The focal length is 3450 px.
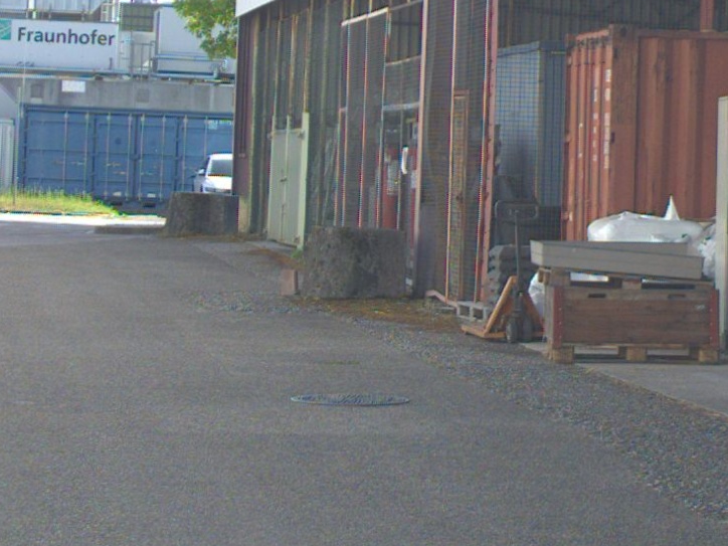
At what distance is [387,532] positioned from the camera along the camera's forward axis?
546 inches

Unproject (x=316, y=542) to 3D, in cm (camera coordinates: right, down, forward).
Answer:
(-19, 104, 1341)

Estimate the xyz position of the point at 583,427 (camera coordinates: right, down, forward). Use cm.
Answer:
(123, 86, 1937)

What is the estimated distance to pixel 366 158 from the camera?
46753 millimetres

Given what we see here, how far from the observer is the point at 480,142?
116 feet

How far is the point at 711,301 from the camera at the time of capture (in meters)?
25.0

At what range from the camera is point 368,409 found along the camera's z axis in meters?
20.2

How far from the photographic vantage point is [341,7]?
51.4m

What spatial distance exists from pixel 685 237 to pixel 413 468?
1139 cm

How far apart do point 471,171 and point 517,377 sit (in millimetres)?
11931

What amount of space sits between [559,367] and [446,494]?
29.8 feet

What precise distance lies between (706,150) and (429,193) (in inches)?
423

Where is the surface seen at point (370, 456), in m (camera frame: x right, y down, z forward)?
(0.03, 0.91, 17.26)

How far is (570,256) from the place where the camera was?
2997 cm

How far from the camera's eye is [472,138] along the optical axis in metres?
35.3

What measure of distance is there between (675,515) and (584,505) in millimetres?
542

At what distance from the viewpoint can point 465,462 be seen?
1693 cm
